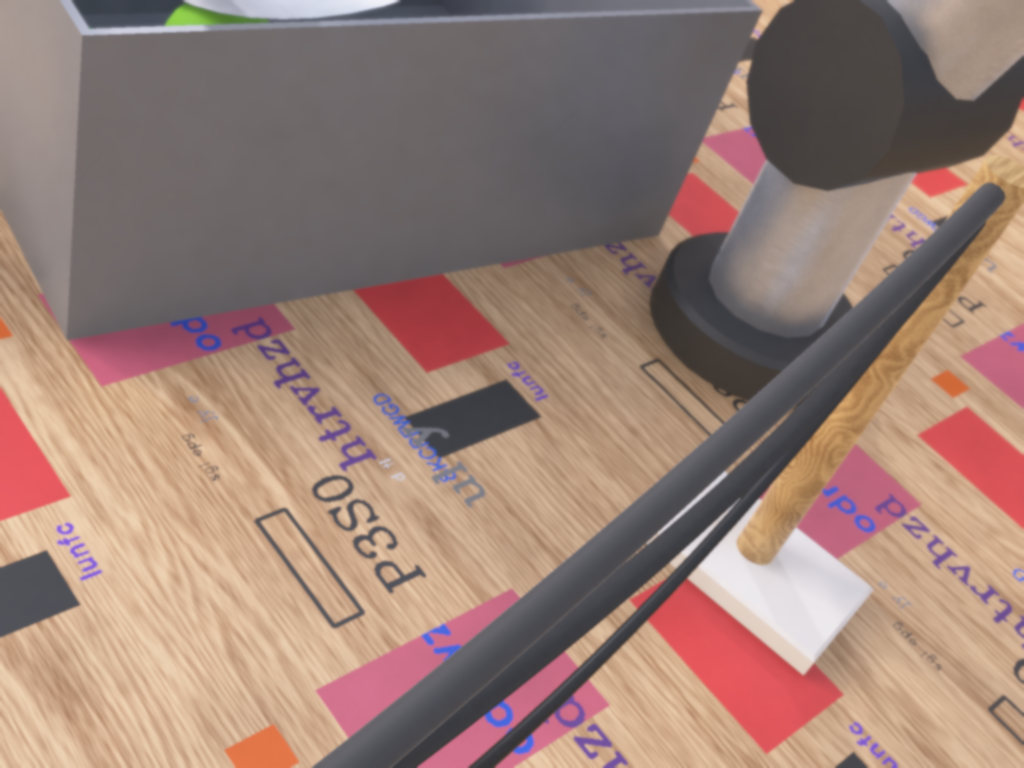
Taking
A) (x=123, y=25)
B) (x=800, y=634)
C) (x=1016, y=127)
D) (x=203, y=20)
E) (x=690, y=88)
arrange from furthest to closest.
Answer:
(x=1016, y=127)
(x=123, y=25)
(x=690, y=88)
(x=203, y=20)
(x=800, y=634)

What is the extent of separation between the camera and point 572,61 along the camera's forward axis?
64.9 cm

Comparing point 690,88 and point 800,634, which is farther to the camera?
point 690,88

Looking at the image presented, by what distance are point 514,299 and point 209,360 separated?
0.638 ft

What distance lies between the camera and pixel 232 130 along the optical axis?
1.828 feet

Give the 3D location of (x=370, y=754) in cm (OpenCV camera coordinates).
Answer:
(-2.9, 7.7, 24.7)

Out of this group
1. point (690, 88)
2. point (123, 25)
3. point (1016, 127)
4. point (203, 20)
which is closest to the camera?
point (203, 20)

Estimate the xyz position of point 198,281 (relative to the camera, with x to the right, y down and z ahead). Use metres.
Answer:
(-0.161, -0.053, 0.614)

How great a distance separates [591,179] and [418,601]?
12.10 inches

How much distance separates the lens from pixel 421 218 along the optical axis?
2.207 feet

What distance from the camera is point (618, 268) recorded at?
0.775m

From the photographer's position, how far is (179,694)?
0.476 metres

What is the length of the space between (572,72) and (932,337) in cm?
33.8

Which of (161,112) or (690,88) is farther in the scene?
(690,88)

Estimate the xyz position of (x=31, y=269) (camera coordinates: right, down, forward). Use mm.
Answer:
(-250, -59, 621)

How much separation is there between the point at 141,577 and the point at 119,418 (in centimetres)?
9.3

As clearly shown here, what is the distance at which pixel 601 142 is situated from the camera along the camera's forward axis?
2.335ft

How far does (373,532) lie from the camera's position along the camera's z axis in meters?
0.563

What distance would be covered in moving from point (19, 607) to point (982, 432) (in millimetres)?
574

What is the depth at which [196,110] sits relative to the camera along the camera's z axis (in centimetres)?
53.8

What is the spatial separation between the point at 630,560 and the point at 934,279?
0.180 m

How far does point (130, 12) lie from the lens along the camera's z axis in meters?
0.820
